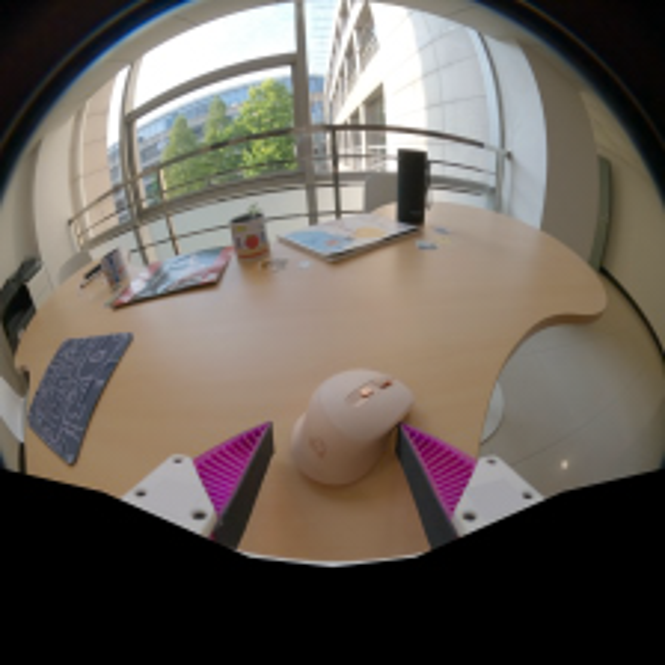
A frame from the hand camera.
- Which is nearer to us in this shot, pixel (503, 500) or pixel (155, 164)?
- pixel (503, 500)
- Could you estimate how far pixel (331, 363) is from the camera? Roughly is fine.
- approx. 27 centimetres
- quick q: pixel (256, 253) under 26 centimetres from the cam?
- no
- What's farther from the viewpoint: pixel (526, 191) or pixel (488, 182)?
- pixel (488, 182)
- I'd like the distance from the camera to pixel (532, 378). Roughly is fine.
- approx. 123 centimetres
